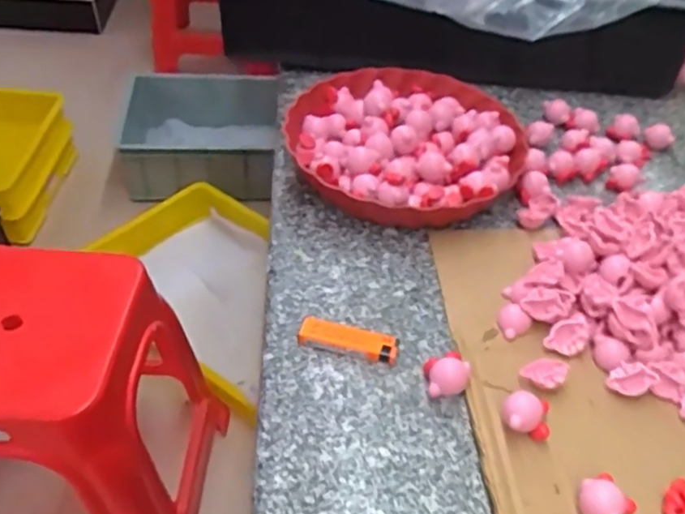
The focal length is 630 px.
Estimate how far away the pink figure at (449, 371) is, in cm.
49.3
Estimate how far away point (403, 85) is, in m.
0.636
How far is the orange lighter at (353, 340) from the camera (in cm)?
51.4
